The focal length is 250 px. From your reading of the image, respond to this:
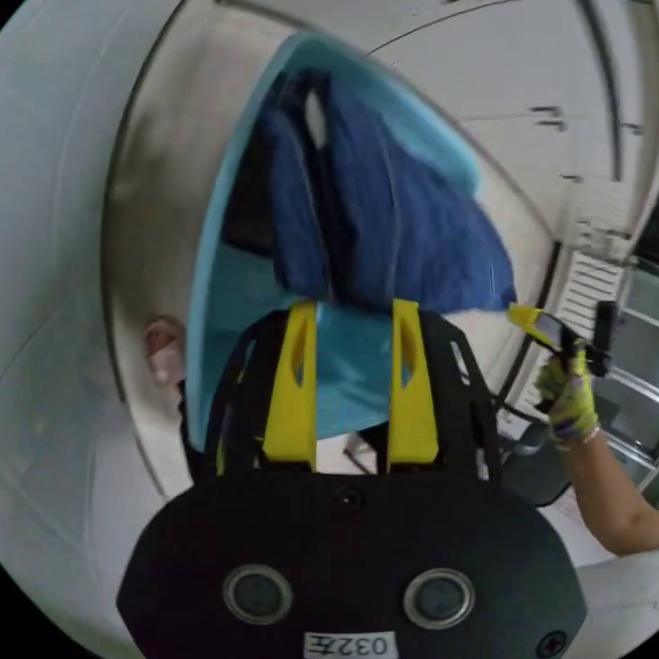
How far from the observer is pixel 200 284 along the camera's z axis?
0.20 meters

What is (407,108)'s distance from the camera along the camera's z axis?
0.21 m

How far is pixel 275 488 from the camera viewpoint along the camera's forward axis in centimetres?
5.3

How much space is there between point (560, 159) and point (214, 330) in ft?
3.36

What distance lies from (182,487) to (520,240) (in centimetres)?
187.7

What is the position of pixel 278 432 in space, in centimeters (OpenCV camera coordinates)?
(-1.5, 3.1, 7.2)

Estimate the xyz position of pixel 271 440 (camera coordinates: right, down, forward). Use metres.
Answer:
(-0.017, 0.032, 0.070)

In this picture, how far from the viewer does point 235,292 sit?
1.555 feet

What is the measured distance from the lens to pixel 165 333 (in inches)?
17.44

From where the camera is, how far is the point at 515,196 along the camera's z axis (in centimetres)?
91.1

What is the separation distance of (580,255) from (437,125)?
2.12 meters

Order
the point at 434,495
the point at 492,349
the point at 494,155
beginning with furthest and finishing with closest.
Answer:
1. the point at 492,349
2. the point at 494,155
3. the point at 434,495

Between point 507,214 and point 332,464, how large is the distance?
1.38 m

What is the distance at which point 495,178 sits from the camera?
31.19 inches

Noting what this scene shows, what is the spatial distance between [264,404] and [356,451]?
3.403ft

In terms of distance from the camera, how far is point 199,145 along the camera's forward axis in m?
0.35

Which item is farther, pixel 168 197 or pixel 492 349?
pixel 492 349

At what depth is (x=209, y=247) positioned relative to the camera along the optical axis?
18.8 centimetres

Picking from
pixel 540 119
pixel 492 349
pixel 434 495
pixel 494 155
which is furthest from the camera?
pixel 492 349

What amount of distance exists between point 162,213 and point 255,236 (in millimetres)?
195

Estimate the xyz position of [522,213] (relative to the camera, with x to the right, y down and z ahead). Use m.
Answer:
(1.023, -0.605, 1.003)

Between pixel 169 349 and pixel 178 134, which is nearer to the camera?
pixel 178 134

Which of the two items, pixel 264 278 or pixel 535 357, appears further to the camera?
pixel 535 357
